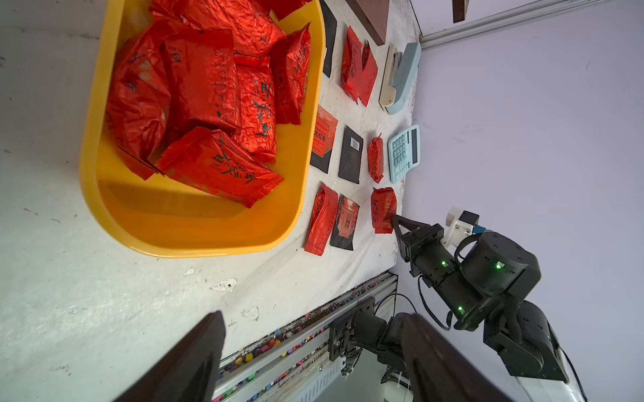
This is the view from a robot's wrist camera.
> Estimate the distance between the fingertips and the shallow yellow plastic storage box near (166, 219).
15.8 cm
